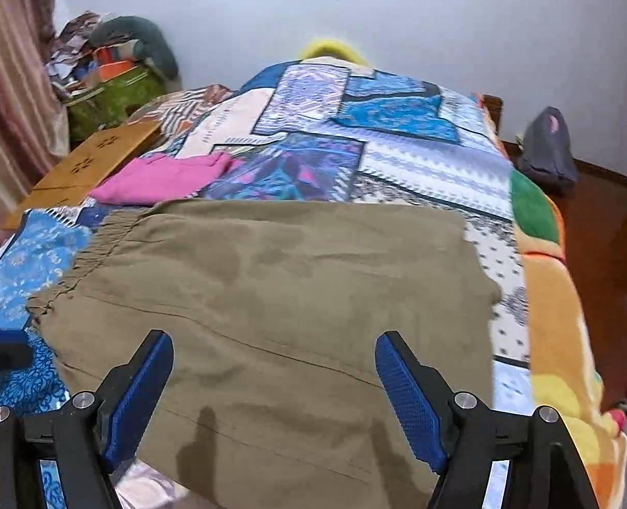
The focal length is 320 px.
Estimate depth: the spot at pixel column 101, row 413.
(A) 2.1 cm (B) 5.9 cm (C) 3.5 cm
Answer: B
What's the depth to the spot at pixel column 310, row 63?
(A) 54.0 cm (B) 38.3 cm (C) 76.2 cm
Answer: C
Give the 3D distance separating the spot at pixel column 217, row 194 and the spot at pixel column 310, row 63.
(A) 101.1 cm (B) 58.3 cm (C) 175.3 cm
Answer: B
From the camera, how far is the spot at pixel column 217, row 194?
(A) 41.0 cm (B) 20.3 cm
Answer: A
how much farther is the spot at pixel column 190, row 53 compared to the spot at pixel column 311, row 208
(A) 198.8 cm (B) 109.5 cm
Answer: B
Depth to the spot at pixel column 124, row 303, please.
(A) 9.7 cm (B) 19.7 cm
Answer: B
